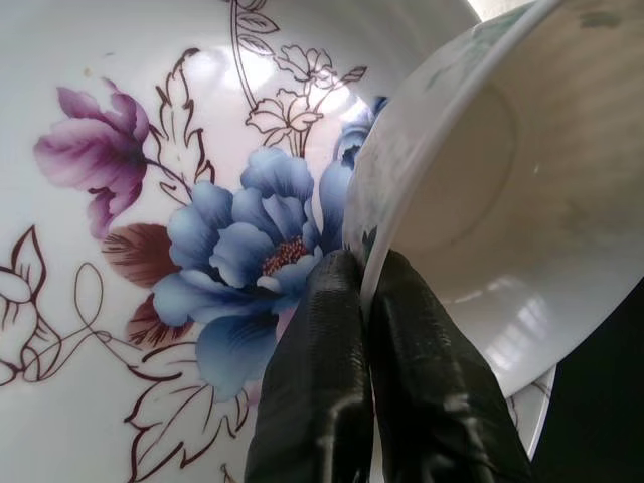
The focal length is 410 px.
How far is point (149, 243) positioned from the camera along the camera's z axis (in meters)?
0.112

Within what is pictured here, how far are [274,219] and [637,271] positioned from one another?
0.382ft

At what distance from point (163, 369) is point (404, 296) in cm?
7.5

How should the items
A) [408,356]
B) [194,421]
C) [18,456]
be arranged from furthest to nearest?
[194,421] → [18,456] → [408,356]

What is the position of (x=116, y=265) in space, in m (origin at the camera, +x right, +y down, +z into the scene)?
(-0.054, 0.007, 0.107)

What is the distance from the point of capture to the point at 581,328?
13.6 cm

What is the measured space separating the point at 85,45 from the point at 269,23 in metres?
0.054

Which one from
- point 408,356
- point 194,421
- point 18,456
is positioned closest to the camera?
point 408,356

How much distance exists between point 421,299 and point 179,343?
0.074 meters

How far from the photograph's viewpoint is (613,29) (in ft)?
0.313

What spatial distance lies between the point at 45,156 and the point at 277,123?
63mm

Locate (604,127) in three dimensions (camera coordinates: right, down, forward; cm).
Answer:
(8.5, -3.3, 12.2)

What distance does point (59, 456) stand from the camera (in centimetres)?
9.7

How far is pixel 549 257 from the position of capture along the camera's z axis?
14.3 centimetres

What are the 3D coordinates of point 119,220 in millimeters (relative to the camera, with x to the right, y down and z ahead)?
(-54, -5, 108)

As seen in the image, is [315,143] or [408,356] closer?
[408,356]

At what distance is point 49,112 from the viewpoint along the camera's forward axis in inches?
3.97

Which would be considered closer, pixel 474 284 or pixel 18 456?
pixel 18 456

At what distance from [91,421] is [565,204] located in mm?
156

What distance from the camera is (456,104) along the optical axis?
6.6 centimetres

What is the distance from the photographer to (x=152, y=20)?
0.114 meters

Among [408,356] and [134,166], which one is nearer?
[408,356]

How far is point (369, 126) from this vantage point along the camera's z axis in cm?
14.4
